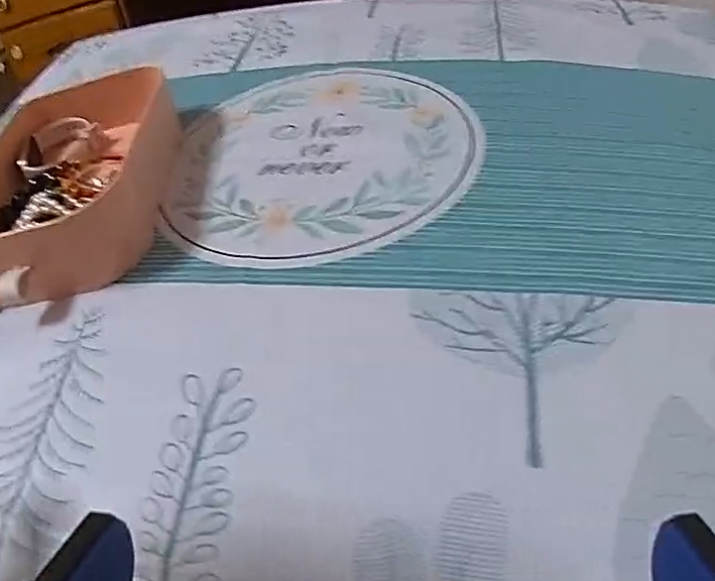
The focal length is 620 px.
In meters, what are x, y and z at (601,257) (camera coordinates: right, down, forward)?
(0.115, -0.017, 0.278)

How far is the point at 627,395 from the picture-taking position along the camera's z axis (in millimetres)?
225

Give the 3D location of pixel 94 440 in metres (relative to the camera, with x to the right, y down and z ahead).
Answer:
(-0.116, 0.063, 0.247)

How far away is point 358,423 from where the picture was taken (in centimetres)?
23.6

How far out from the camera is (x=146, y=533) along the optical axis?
214 mm

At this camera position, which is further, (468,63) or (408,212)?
(468,63)

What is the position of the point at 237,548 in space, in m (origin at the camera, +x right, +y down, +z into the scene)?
(-0.044, 0.092, 0.206)

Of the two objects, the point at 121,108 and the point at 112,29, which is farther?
the point at 112,29

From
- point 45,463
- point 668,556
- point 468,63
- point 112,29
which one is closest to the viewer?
point 668,556

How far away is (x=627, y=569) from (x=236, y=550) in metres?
0.14

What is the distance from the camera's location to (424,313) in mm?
269

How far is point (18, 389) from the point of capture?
0.27 meters

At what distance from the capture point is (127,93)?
16.25 inches

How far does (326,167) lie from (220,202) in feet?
0.21

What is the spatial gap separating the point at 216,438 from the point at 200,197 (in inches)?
6.48

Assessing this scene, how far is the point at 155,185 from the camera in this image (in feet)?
1.14

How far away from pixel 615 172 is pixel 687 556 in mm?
273

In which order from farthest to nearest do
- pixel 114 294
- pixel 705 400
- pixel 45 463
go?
1. pixel 114 294
2. pixel 45 463
3. pixel 705 400

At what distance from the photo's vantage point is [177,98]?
449mm

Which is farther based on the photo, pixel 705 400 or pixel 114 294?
pixel 114 294

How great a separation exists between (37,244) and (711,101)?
429 millimetres

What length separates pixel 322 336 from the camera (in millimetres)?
268

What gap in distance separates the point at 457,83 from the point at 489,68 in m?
0.03
